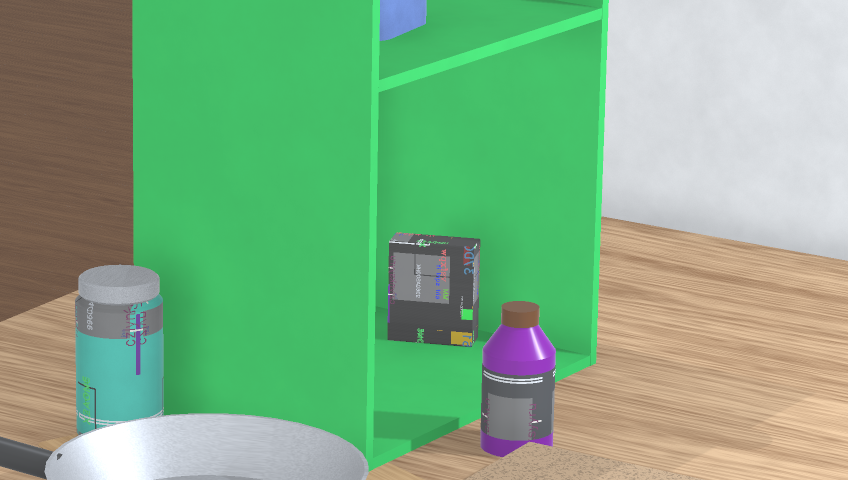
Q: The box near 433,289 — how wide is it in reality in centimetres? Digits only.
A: 8
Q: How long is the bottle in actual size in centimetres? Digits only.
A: 12
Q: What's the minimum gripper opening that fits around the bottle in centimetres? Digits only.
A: 6
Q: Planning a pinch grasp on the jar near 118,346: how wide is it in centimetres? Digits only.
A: 7
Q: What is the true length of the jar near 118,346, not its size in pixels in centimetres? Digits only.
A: 12
